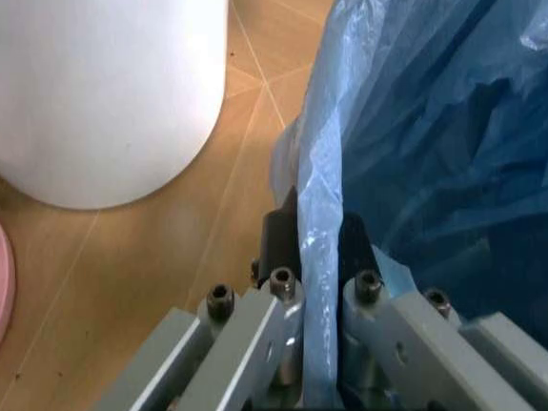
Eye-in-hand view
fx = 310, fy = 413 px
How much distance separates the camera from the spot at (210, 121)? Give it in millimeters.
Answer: 433mm
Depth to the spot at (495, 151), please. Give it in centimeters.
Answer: 19.1cm
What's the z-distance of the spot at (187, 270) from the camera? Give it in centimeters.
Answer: 39.7cm
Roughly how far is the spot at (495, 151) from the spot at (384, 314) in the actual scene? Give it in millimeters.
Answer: 165mm
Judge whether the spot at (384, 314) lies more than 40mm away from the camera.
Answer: Yes
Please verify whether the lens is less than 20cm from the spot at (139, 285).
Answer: No
